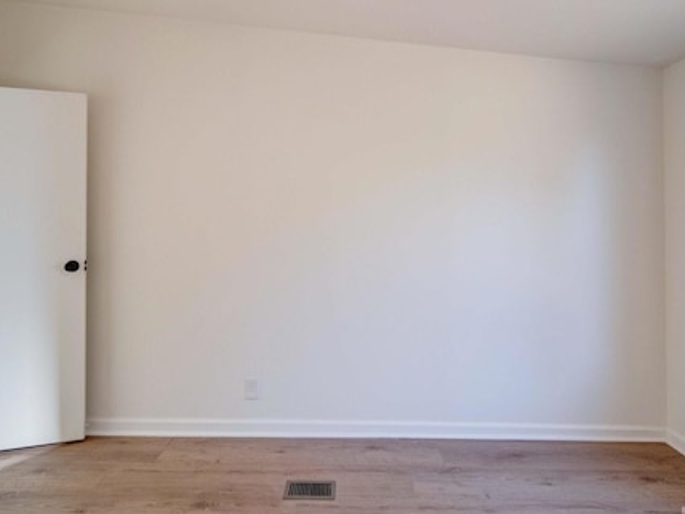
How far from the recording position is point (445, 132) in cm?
248

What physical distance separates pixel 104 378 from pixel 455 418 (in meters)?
2.09

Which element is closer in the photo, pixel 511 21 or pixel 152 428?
pixel 511 21

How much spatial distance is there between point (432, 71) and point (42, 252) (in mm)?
2450

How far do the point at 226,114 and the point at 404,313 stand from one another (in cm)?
159

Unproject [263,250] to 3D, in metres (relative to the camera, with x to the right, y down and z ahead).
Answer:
(-0.48, -0.05, 2.48)

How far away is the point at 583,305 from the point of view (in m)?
2.61

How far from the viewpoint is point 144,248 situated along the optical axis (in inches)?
95.9

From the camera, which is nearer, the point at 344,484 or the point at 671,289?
the point at 344,484

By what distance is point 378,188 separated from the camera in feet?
8.15

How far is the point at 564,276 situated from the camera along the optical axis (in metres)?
2.59

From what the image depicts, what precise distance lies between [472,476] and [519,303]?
3.24 feet

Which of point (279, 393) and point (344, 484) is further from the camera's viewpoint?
point (279, 393)

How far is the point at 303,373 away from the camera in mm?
2568

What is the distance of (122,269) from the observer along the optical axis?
244 cm

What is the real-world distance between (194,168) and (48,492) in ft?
5.64

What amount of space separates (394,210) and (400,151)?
360 mm

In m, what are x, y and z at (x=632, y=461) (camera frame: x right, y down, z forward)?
(1.59, 1.10, 2.45)

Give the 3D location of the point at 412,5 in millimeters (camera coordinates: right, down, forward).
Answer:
(344, -1254, 1956)

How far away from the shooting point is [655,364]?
2650 millimetres

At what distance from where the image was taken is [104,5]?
2.19m
